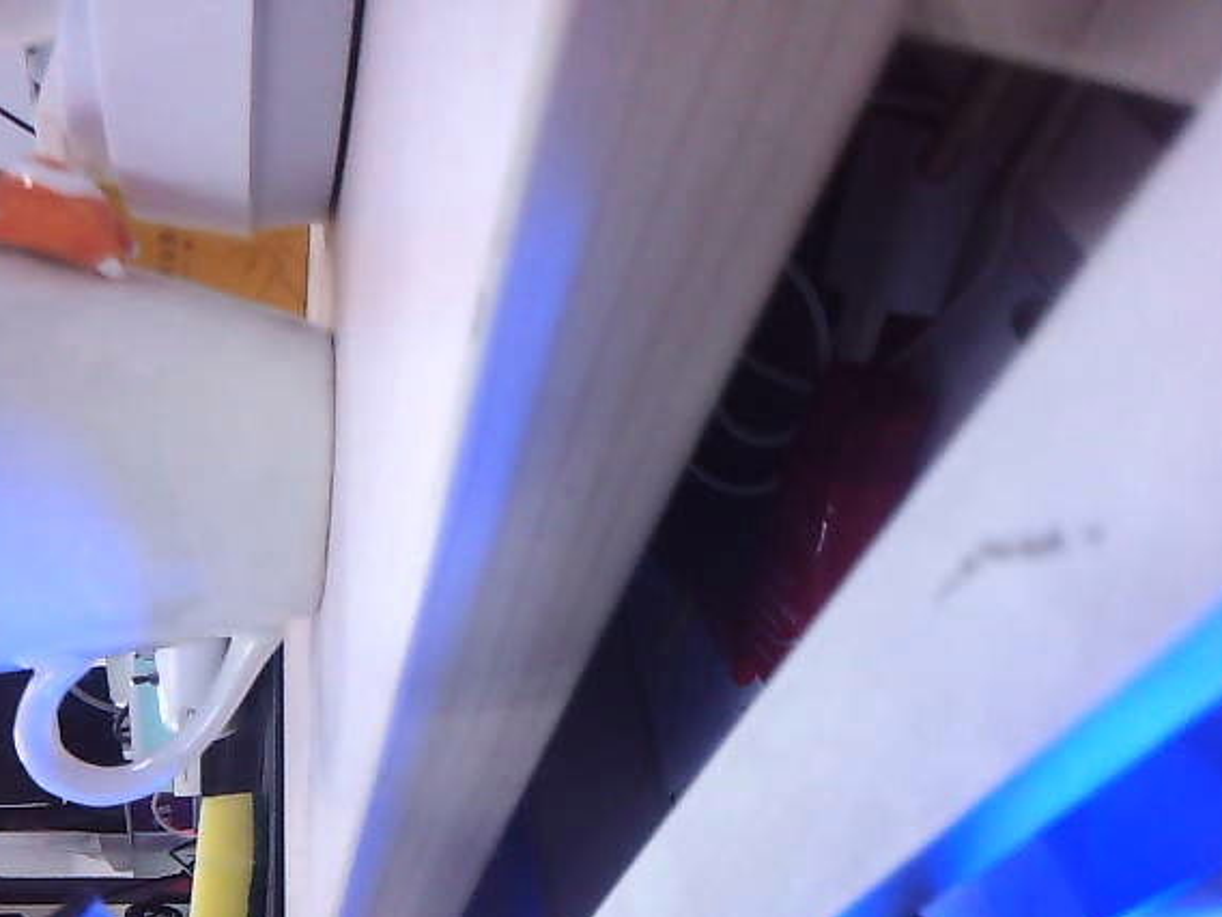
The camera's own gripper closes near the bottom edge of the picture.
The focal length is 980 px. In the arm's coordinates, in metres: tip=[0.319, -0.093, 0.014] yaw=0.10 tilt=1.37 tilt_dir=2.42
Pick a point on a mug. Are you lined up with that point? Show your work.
Mug: pixel (119, 461)
Where the gripper would land, going straight down: (692, 891)
Gap right in the picture ≈ -0.117 m
Gap up in the picture ≈ 0.072 m
Picture right, in the arm's axes = (cos(yaw), sin(yaw)) = (cos(0.10), sin(0.10)) = (0.995, 0.100)
Picture up, in the arm's axes = (-sin(yaw), cos(yaw)) = (-0.100, 0.995)
Move = gap right * picture right + gap up * picture up = -0.117 * (0.995, 0.100) + 0.072 * (-0.100, 0.995) = (-0.124, 0.060) m
New position = tip + move = (0.319, -0.093) + (-0.124, 0.060) = (0.195, -0.033) m
Length of the move = sqrt((-0.124)^2 + 0.060^2) = 0.138 m
Lined up (within 0.02 m)? 0.138 >= 0.02, so no
